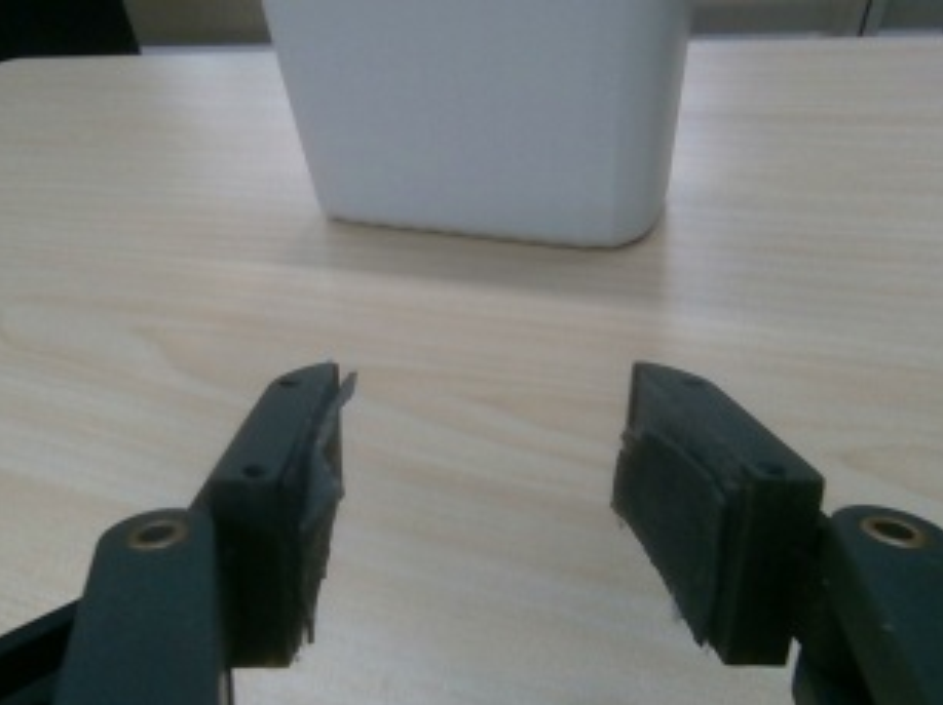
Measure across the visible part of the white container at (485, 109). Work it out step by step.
Actual size: about 13.8 cm
Edge pixels: (297, 123), (673, 123)
Apparent size = 673 - 297 = 376 px
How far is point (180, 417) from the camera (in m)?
0.211
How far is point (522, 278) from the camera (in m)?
0.243
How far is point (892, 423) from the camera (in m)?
0.171
